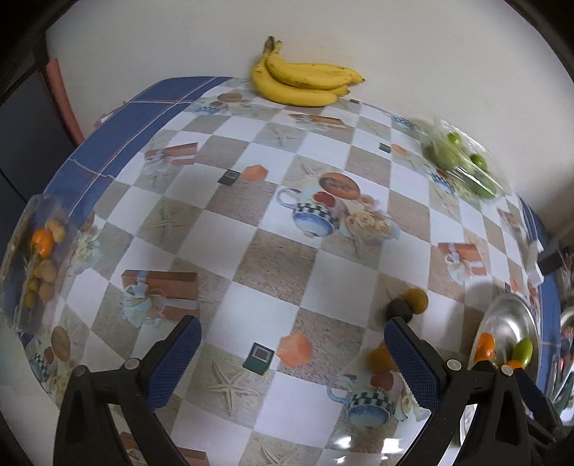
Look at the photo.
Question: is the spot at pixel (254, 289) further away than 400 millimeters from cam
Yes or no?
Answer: no

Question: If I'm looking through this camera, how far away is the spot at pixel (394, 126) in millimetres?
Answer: 344

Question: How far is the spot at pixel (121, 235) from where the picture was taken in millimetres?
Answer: 202

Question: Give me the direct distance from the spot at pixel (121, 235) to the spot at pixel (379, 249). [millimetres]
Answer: 295

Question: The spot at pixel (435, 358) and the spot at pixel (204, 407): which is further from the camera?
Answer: spot at pixel (204, 407)

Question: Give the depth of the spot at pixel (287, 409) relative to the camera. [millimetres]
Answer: 150

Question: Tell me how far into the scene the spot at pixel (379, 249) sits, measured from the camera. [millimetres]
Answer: 223

